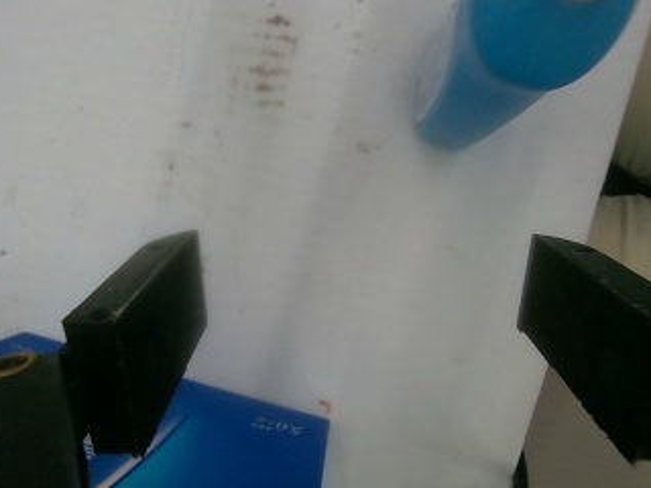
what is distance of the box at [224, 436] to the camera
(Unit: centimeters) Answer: 26.9 cm
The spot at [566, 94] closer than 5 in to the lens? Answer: No
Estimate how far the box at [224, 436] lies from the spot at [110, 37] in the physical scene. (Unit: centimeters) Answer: 28.2 cm
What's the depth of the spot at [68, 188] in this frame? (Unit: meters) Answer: 0.321 m
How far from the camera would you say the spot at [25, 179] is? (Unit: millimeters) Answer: 322 mm
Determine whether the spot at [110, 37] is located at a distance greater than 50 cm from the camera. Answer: No
